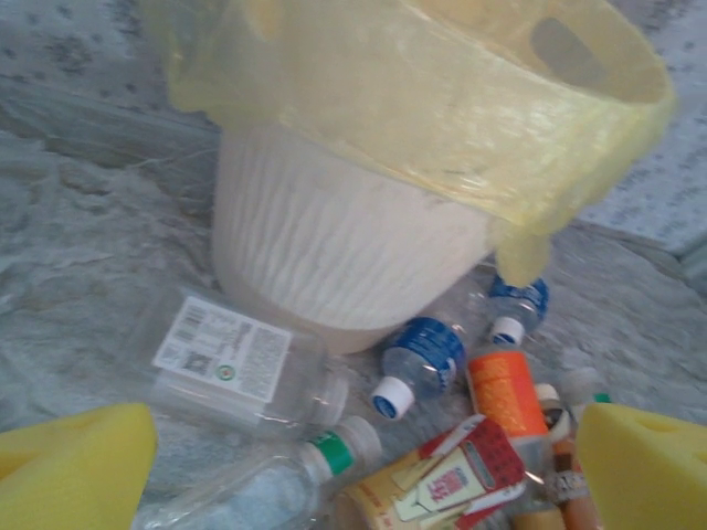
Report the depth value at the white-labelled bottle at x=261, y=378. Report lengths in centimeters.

Approximately 31.3 cm

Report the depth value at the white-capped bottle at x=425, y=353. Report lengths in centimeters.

Approximately 36.6 cm

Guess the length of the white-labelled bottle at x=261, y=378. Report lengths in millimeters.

Approximately 160 mm

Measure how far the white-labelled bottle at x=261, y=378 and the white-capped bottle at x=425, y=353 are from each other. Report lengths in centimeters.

Approximately 13.8 cm

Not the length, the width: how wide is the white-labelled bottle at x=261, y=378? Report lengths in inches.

Approximately 3.3 in

